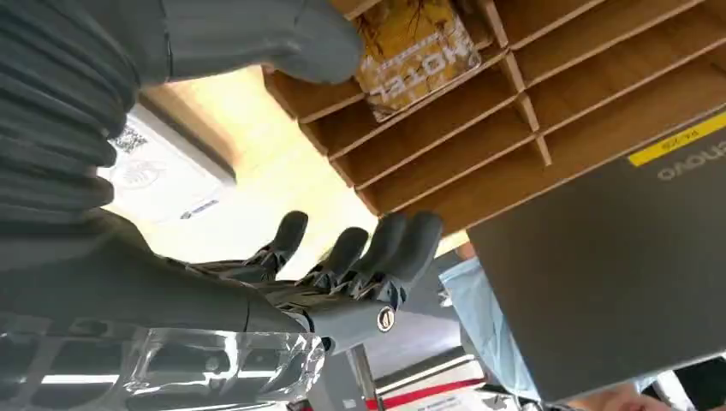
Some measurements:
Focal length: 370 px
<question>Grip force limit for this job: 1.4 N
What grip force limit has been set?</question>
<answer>1.4 N</answer>
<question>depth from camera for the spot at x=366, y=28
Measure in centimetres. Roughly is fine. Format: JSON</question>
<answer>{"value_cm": 17}</answer>
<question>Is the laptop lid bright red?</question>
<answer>No, it's dark grey.</answer>
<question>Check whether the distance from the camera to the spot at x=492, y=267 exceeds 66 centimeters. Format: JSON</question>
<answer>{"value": false}</answer>
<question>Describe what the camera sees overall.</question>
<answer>A dark grey robotic hand with several fingers reaches across the view, with clear plastic or tape along its lower edge. Beyond it are a brown rack split into compartments with a printed item in one of them, a white box-like item on a pale surface, and a dark laptop lid. Part of a person and some light blue fabric show near the bottom right.</answer>
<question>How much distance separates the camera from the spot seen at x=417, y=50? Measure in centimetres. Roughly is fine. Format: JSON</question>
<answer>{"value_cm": 17}</answer>
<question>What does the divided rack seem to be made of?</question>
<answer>Brown wood or fibreboard</answer>
